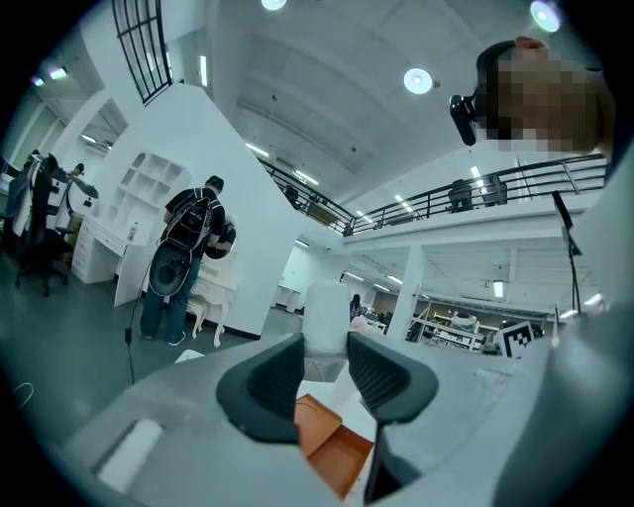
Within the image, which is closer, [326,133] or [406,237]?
[406,237]

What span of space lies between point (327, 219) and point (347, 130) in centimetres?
305.4

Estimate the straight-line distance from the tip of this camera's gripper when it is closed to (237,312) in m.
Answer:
2.254

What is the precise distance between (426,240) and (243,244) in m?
2.810

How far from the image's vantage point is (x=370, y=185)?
450.4 centimetres

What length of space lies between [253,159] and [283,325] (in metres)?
3.241

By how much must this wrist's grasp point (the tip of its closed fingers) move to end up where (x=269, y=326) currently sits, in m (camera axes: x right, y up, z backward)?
(-1.043, -1.347, -2.662)

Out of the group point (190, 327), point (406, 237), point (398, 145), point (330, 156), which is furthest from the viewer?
point (330, 156)

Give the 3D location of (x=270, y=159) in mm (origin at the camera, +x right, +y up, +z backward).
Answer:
(-2193, 4229, -5669)

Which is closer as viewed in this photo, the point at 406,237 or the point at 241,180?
the point at 241,180

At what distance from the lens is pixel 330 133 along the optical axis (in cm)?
419.8

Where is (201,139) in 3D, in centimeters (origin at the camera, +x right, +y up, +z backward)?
(-178.4, 176.0, -152.4)

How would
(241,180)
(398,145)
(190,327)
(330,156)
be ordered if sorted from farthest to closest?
(330,156) → (398,145) → (241,180) → (190,327)

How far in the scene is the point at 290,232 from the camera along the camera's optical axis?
2266 mm

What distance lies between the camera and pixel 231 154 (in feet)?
5.789

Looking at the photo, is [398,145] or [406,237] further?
[398,145]

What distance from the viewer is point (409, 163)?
3.321 m

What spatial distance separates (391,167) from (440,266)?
10.194ft

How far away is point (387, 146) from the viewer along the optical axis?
385.3cm

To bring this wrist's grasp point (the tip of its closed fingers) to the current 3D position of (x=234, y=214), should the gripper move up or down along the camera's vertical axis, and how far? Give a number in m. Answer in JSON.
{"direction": "up", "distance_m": 0.640}

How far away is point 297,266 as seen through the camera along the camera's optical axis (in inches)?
187.24

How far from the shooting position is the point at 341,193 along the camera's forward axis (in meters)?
6.062

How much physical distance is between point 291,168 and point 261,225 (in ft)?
16.575

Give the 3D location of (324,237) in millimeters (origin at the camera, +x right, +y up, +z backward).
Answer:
(85, 554, -4165)

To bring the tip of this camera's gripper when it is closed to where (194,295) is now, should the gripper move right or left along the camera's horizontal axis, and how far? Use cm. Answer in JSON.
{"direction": "left", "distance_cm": 153.2}

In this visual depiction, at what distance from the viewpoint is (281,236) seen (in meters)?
2.201

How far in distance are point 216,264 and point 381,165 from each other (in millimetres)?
5198
